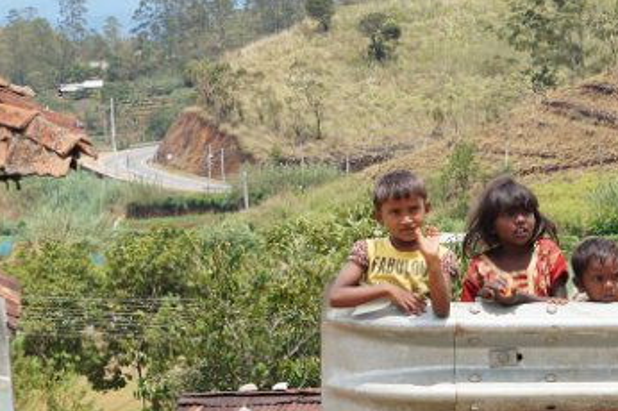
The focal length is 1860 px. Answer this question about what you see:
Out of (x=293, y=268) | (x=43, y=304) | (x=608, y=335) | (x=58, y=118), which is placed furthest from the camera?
(x=43, y=304)

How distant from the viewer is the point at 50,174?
12.2 meters

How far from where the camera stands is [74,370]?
41.0m

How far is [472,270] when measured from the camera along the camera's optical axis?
6.18 m

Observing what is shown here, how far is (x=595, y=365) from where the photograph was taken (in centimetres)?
572

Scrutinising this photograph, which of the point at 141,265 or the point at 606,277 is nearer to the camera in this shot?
the point at 606,277

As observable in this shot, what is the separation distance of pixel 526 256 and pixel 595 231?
61040mm

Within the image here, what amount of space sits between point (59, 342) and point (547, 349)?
36362 mm

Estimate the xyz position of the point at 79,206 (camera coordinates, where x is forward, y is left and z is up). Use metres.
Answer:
(80.75, 9.78, -0.04)

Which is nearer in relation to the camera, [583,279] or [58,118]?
[583,279]

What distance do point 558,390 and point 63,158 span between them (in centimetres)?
724

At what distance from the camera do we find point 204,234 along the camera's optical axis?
58.4 metres

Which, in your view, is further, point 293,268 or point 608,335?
point 293,268

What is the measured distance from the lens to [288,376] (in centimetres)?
3216

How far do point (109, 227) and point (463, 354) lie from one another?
69708mm

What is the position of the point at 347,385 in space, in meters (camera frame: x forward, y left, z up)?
(6.09, -0.13, -0.59)

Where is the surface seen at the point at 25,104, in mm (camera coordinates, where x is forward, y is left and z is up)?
(13024, 1942, 695)

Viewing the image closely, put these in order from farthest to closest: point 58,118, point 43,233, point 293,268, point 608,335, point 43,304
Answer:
point 43,233 > point 43,304 > point 293,268 > point 58,118 > point 608,335

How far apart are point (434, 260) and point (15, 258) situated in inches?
1937

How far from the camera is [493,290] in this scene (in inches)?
237

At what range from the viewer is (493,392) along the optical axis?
5763 mm

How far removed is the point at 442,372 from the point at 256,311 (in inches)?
1059

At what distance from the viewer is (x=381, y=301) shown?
5993 millimetres
